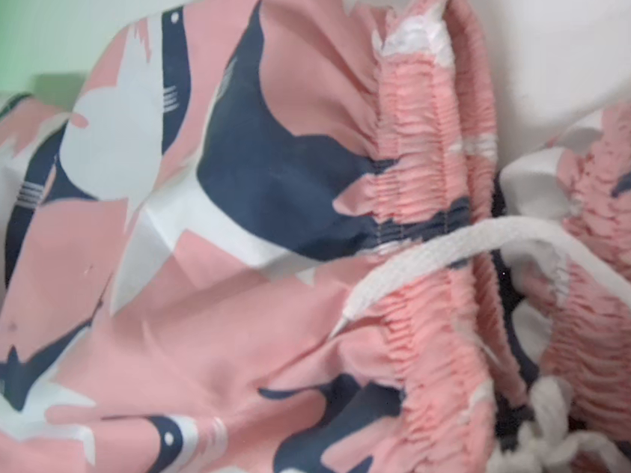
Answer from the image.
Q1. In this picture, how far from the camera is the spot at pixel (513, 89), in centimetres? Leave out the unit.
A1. 15.2

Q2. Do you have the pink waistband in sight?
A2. yes

